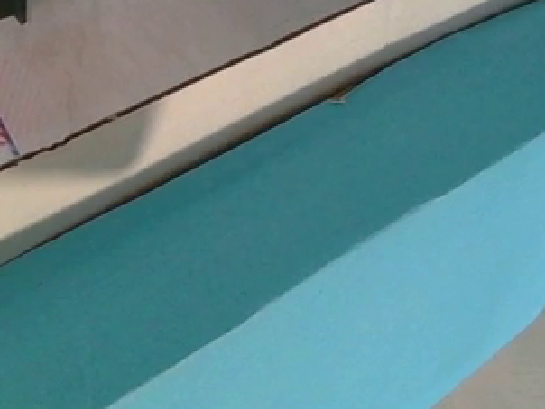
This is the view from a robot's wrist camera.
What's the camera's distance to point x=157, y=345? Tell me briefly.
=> It's 9.8 cm away.
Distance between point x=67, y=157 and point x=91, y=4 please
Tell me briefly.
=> Straight line: 34.6 cm.
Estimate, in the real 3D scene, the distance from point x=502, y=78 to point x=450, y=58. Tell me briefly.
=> That's roughly 1.1 cm.
